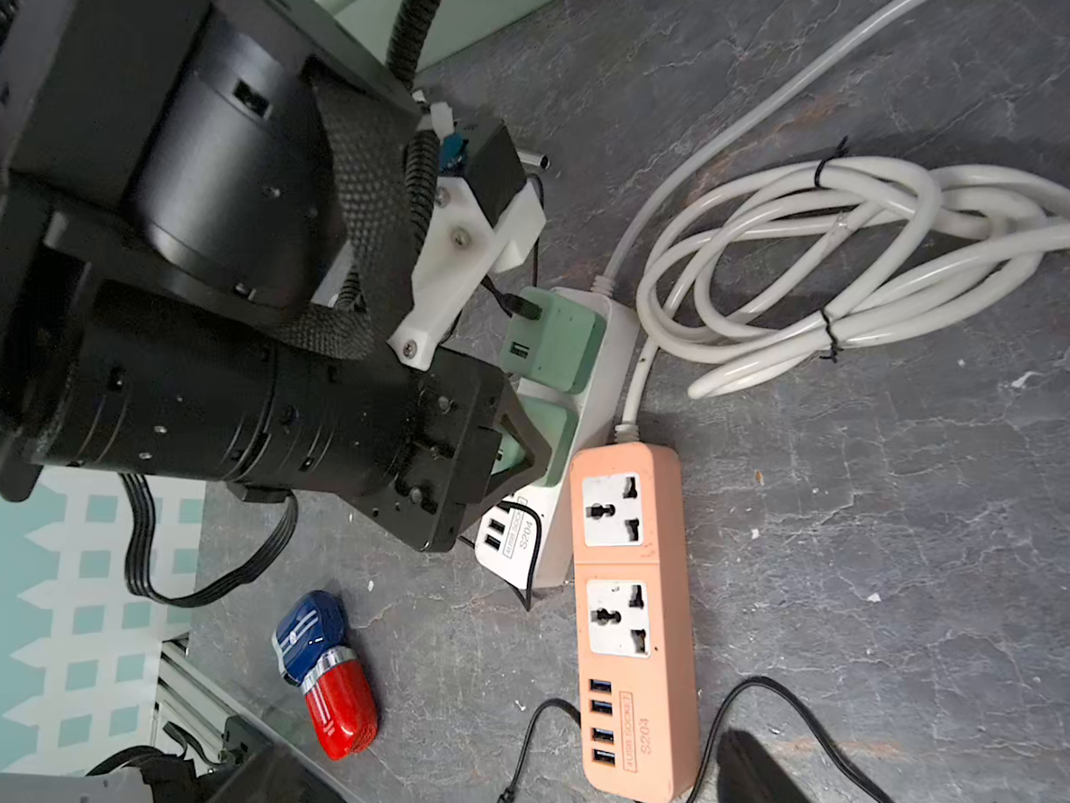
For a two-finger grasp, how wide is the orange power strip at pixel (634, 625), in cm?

5.6 centimeters

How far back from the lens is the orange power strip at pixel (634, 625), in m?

0.285 meters

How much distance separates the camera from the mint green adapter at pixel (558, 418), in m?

0.307 meters

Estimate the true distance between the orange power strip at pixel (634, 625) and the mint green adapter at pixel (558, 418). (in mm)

103 millimeters

